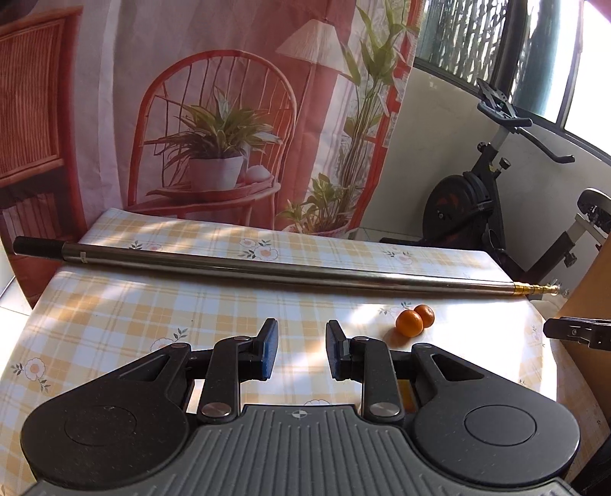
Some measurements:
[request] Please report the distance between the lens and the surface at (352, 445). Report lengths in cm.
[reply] approx. 5cm
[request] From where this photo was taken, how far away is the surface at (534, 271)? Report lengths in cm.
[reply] approx. 79cm
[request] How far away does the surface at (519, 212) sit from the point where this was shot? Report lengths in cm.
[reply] approx. 110cm
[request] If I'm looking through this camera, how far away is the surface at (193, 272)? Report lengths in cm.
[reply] approx. 37cm
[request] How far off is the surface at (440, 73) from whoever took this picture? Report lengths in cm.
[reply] approx. 119cm
